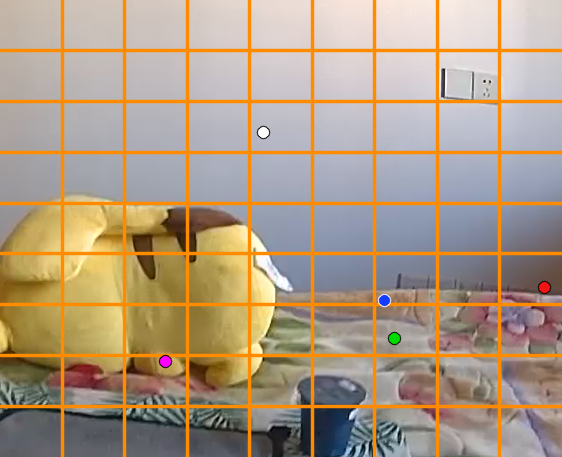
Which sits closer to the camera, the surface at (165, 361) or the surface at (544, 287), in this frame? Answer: the surface at (165, 361)
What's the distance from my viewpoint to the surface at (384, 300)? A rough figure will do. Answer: 1082 millimetres
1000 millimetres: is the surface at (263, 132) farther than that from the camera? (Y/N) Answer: Y
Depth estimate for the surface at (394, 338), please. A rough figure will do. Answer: 975 millimetres
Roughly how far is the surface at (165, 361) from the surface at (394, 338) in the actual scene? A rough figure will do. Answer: 366 millimetres
